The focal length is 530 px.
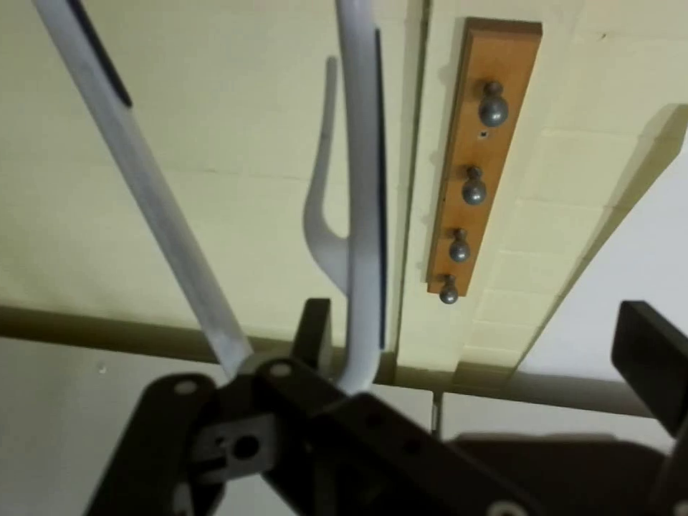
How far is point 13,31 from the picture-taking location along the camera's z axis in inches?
16.23

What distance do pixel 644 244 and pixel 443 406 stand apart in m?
0.368

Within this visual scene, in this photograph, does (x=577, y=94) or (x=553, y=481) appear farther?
(x=577, y=94)

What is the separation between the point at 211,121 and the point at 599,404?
28.74 inches

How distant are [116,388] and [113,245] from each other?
24.3 cm

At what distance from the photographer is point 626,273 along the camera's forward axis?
52.3cm

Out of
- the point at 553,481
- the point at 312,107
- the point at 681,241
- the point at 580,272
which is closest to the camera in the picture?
the point at 553,481

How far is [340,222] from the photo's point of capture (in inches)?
21.25

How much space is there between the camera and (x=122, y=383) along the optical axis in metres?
0.786

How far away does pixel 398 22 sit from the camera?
1.141ft

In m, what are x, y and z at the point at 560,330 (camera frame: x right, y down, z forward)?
(0.273, 0.092, 0.648)

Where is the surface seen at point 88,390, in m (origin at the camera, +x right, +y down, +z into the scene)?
(-0.370, 0.193, 0.786)

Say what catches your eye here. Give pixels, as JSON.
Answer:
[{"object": "white clothes hanger", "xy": [361, 179]}]

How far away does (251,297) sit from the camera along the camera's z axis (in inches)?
28.15

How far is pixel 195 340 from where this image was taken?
877mm

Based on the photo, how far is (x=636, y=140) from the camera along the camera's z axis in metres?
0.392

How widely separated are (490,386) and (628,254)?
15.94 inches

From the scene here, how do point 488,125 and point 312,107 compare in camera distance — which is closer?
point 488,125
